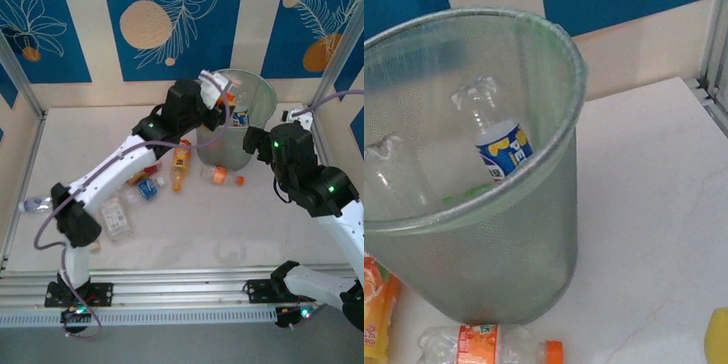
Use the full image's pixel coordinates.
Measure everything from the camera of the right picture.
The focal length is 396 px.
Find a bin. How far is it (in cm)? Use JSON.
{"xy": [478, 235], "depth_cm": 28.7}
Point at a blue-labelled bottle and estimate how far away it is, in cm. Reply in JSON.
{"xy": [505, 149], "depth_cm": 43.2}
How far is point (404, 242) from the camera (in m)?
0.276
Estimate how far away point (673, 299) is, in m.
0.452
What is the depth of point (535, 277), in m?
0.392
